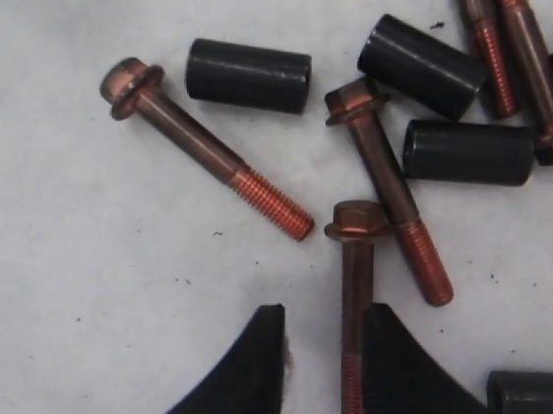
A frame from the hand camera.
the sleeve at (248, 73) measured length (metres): 0.035
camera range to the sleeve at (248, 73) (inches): 5.4
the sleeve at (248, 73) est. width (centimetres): 1.7
